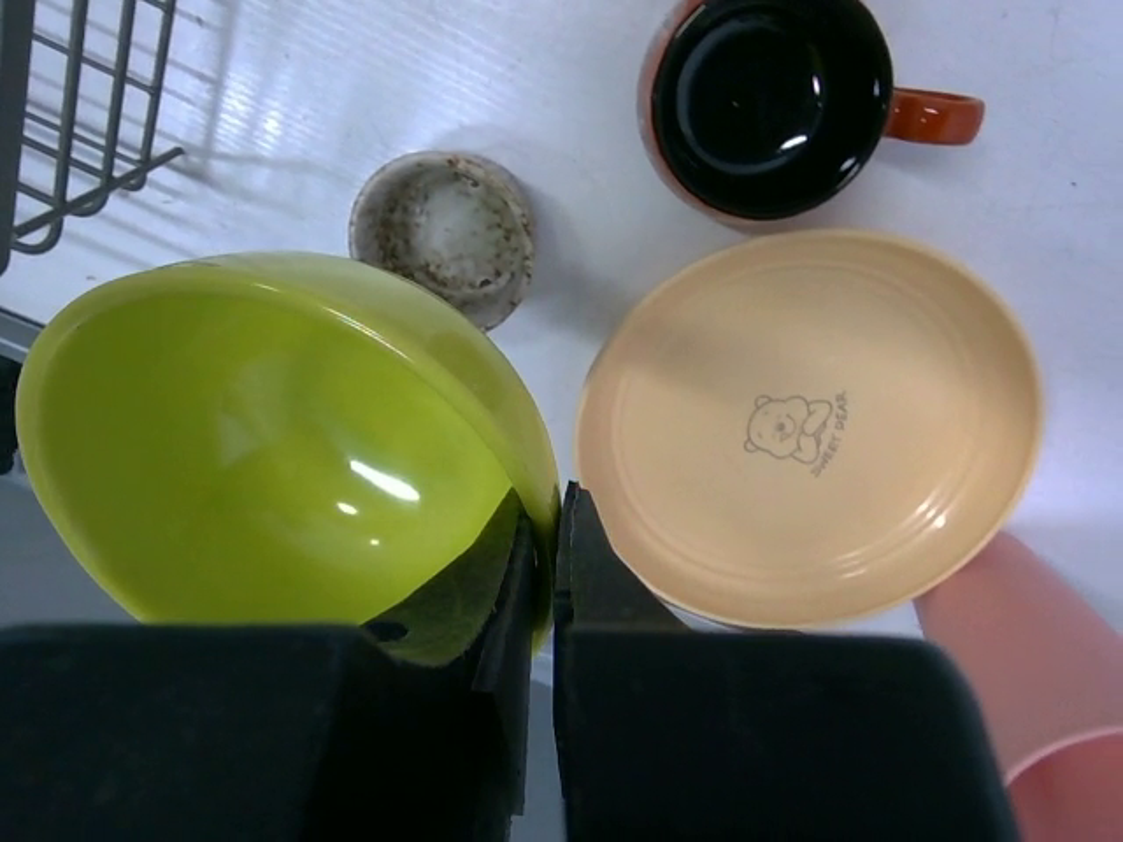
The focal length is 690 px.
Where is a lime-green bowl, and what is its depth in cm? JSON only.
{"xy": [267, 437], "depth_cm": 17.6}
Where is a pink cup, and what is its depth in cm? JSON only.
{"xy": [1039, 656], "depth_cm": 26.8}
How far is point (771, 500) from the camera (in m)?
0.344
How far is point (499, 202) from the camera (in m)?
0.287
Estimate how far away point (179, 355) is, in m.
0.149
